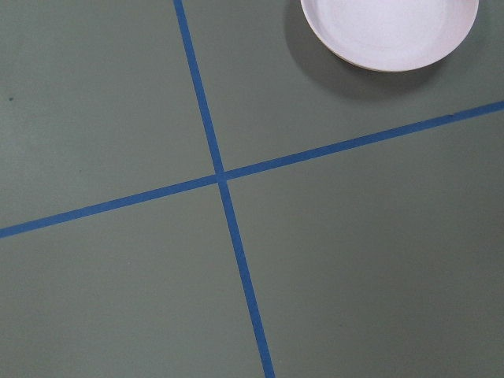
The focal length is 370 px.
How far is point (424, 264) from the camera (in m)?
0.386
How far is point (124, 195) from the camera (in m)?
0.404
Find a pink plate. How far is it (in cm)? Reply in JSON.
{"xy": [390, 35], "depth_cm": 41.7}
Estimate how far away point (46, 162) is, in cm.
41.1
